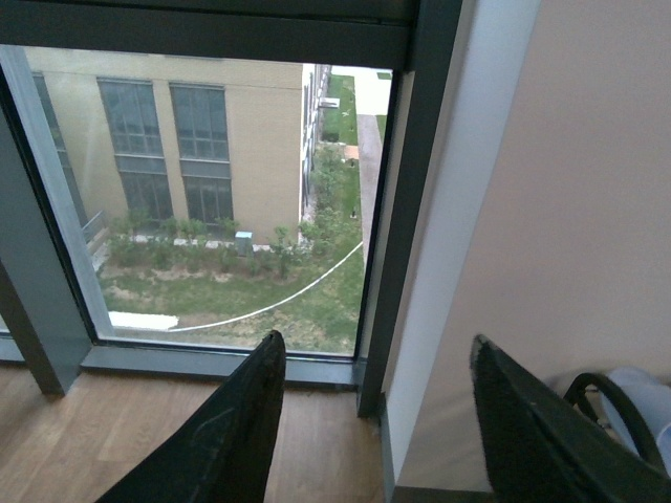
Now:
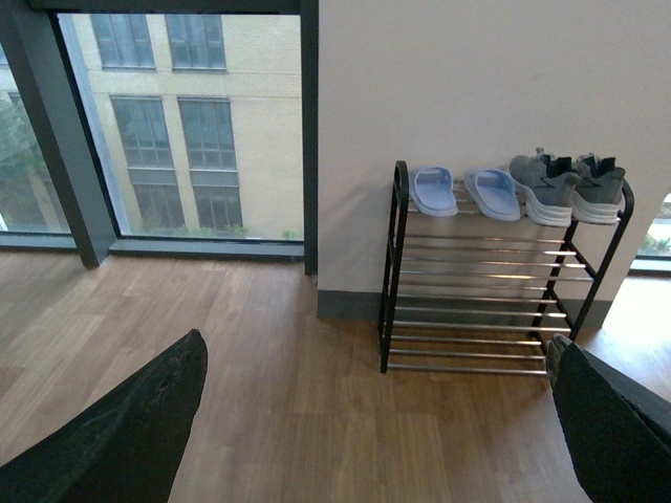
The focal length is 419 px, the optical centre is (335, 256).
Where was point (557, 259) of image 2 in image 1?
hidden
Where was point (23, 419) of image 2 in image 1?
out of view
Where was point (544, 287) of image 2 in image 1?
hidden
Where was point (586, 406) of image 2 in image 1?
on the gripper
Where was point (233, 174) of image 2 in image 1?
[225, 165]
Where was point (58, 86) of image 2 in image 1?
hidden
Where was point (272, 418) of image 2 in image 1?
hidden
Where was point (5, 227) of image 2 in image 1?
out of view
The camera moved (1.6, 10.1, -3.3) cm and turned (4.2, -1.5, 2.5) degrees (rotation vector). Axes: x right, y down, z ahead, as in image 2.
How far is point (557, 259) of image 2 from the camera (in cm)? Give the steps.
Same point in image 1: hidden, so can't triangulate
Depth ≈ 105.7 cm
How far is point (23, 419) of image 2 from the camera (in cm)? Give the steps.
Same point in image 1: out of view, so can't triangulate
Depth ≈ 99.1 cm
